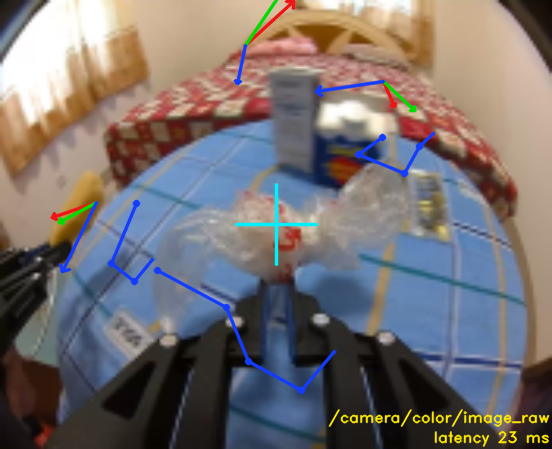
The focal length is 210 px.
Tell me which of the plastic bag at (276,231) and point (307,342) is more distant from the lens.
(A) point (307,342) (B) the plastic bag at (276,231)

(B)

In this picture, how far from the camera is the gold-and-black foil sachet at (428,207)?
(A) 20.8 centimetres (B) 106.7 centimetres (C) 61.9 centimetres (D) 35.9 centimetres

(A)

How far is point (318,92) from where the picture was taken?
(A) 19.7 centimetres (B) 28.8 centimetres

(A)

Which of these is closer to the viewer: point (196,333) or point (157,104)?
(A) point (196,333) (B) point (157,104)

(A)

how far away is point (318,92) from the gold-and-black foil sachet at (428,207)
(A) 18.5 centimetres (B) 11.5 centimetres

(A)

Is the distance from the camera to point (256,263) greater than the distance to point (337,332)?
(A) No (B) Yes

(B)

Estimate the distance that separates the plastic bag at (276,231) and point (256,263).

1.9 centimetres

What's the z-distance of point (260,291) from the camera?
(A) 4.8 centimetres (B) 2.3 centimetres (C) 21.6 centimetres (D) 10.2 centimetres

(D)

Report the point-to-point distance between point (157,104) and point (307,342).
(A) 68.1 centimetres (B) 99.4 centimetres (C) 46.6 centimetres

(B)

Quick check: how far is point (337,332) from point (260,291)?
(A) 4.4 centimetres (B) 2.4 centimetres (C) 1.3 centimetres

(A)

